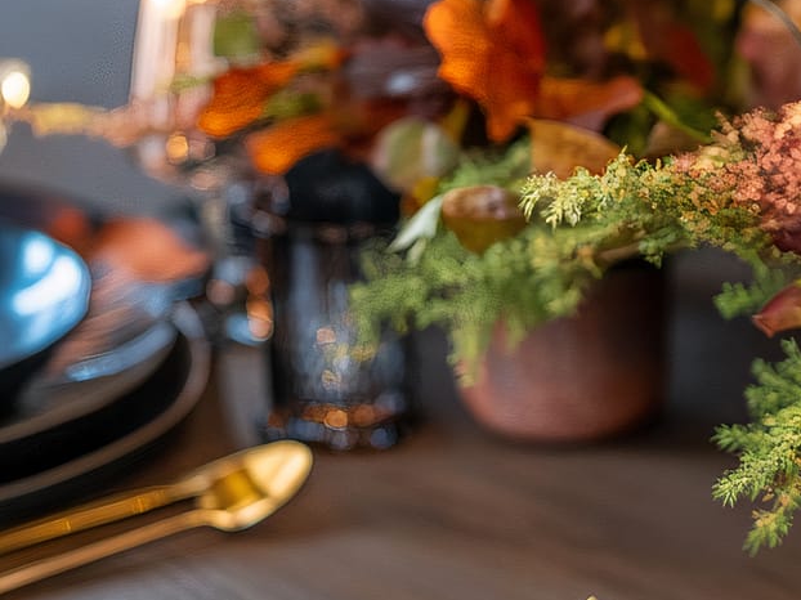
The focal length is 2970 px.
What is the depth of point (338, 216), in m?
1.45
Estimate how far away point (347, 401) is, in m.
1.47
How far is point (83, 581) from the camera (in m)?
1.31
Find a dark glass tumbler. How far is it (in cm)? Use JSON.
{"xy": [327, 340], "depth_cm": 145.5}
